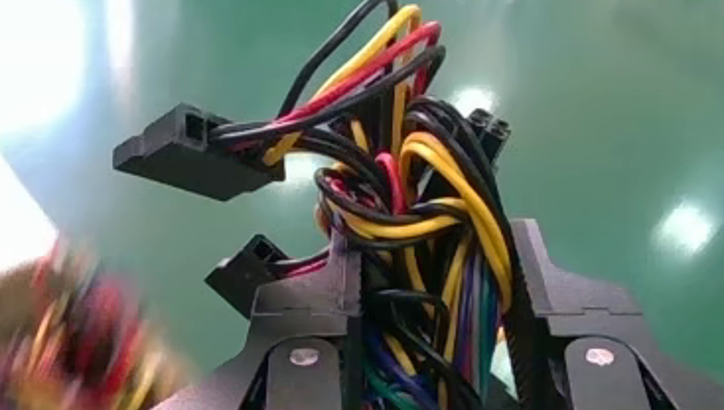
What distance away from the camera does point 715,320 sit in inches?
70.17

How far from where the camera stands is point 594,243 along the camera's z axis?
193.5 centimetres

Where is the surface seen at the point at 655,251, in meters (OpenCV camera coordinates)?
(0.669, 0.107, 1.940)

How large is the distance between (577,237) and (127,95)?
1105 millimetres

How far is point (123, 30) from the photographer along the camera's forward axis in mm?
2317

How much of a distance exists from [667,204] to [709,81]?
693 mm

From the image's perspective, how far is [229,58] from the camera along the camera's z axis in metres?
2.262

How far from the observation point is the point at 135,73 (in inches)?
84.81

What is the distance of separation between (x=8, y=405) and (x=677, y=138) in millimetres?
2267

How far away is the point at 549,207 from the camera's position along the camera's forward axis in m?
2.025

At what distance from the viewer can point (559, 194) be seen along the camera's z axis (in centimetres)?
207.4

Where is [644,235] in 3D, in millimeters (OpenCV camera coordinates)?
(654, 72, 1980)

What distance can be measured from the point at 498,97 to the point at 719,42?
0.912 metres

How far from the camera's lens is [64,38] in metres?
2.247

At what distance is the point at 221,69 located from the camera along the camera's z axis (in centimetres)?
221.0

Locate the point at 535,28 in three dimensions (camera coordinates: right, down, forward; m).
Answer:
(0.549, -0.556, 2.729)

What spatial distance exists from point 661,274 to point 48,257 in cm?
170.6
